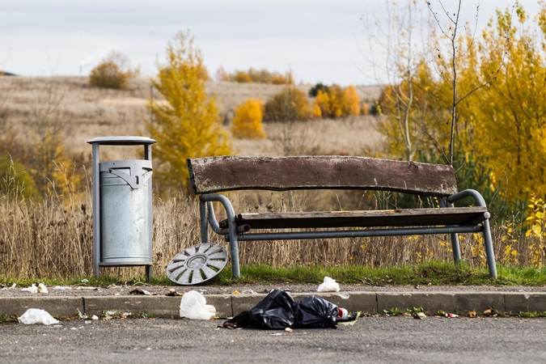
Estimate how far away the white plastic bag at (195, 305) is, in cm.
1089.1
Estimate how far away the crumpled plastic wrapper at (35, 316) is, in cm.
1049.2
